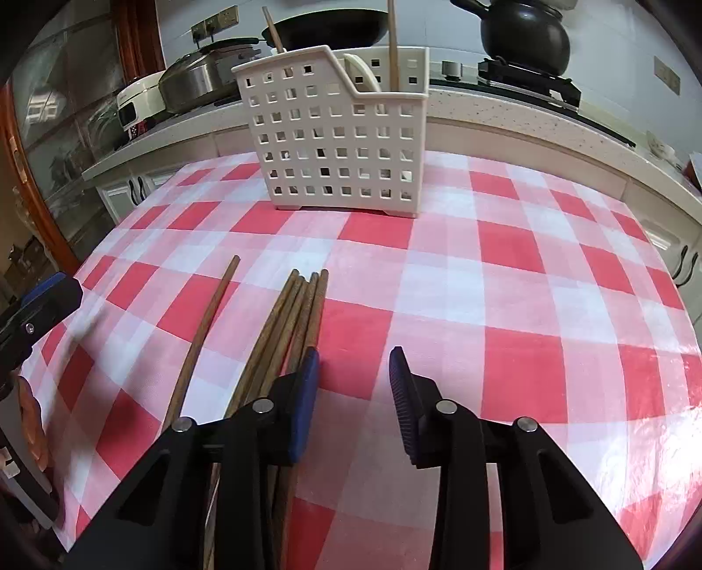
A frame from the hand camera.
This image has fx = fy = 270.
How far back from the lens is the spot at (134,282)?
206 millimeters

Work out how far the spot at (294,510) is from the camera's viewpoint.
90 millimeters

Please report the distance between the lens and the spot at (258,112).
174 millimeters

What's the range from the camera to the spot at (354,309)?
165 millimeters

Could you estimate how far the spot at (233,160) is from the camera?
392 millimeters

